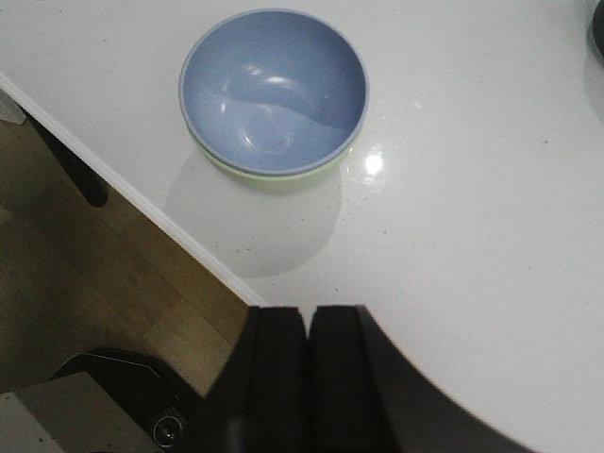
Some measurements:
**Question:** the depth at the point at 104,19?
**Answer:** 17.9 inches

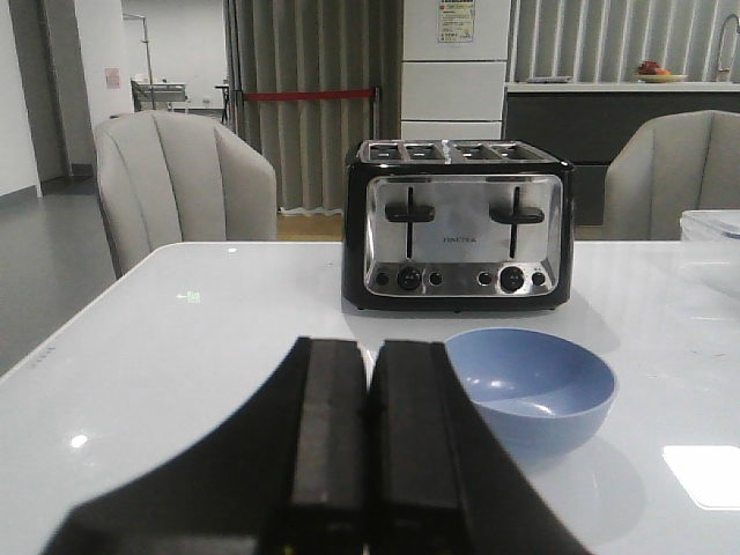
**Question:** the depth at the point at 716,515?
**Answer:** 14.3 inches

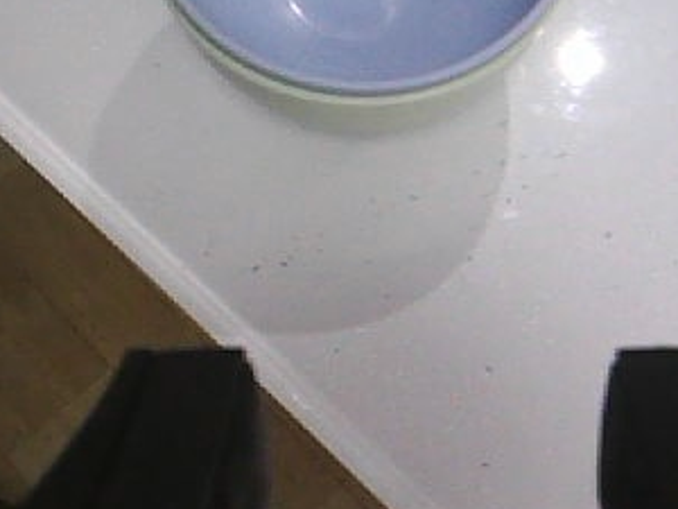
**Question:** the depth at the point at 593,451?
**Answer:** 13.3 inches

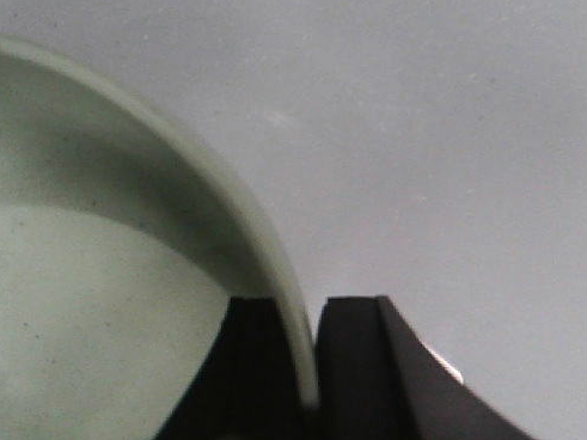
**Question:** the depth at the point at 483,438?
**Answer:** 2.9 inches

